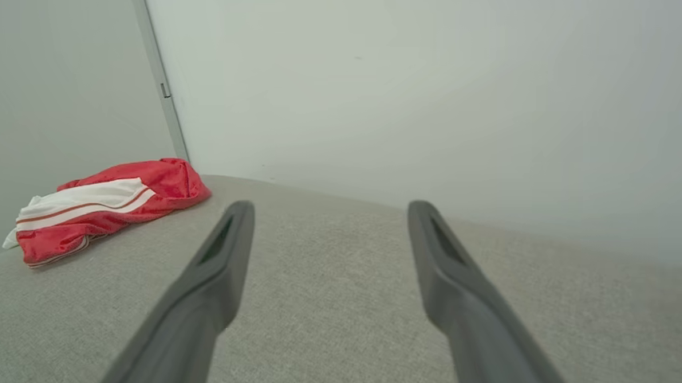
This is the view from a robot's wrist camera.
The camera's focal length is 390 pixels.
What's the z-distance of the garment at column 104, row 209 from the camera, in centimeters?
It's 45.2 centimeters away.

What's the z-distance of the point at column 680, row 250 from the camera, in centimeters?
It's 49.8 centimeters away.

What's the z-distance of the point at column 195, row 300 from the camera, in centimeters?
It's 7.7 centimeters away.

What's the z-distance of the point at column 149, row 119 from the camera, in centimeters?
It's 92.3 centimeters away.

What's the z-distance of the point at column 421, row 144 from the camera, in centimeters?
It's 64.2 centimeters away.

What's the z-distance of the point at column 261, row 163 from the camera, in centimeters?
It's 88.3 centimeters away.

